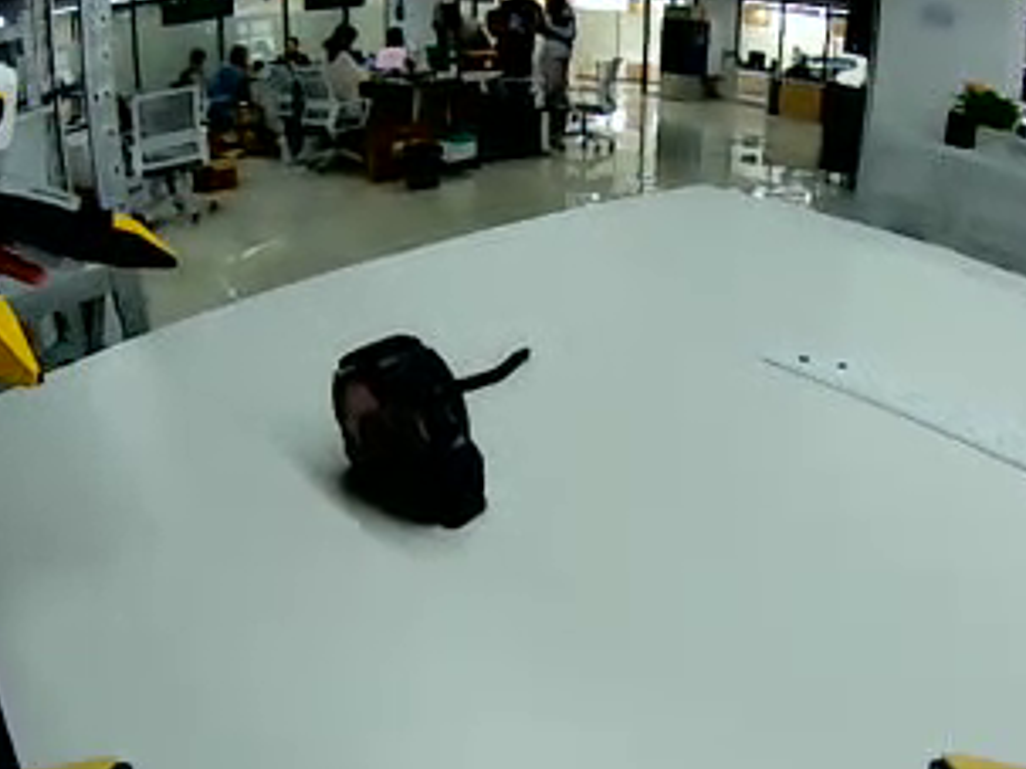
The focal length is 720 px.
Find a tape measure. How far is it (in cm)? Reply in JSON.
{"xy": [408, 431], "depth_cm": 36.1}
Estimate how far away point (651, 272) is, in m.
0.754
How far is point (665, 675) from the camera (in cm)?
29.4
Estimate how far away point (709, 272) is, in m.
0.764
